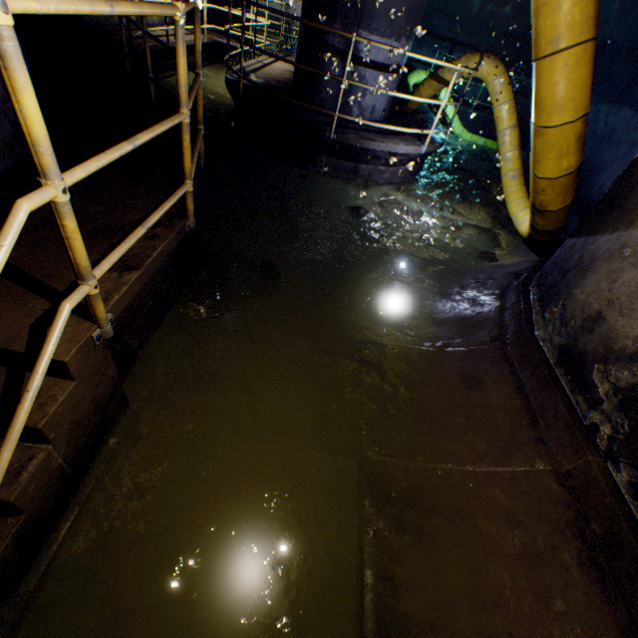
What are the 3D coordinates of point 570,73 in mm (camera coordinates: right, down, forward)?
(1996, -1948, 2529)

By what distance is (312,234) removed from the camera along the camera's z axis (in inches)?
188

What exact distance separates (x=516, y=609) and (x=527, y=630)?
87 mm

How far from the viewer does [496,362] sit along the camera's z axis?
117 inches

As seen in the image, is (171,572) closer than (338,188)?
Yes

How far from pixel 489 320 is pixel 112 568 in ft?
12.1

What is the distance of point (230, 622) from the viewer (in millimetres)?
1699

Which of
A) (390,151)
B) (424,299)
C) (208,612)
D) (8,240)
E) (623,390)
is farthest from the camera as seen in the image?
(390,151)

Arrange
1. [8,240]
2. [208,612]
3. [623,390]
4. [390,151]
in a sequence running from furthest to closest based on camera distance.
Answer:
1. [390,151]
2. [623,390]
3. [208,612]
4. [8,240]

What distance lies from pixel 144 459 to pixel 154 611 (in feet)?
2.71

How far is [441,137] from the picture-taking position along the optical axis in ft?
23.1

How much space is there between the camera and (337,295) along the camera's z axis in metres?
3.87

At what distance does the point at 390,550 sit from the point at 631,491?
4.89 ft

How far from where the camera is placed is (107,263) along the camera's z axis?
1596 mm

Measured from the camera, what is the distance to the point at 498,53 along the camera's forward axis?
11.7 m

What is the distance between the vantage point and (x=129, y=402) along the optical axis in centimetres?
222

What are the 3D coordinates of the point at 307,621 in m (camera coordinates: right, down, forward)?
(-0.06, 1.68, 1.77)

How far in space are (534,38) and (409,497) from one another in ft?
12.2

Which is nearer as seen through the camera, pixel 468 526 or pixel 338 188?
pixel 468 526

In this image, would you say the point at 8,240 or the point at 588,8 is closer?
the point at 8,240

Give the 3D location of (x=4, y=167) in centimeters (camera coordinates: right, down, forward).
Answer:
(-240, -115, 243)

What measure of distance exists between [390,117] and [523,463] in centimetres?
760

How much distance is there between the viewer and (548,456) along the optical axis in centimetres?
232
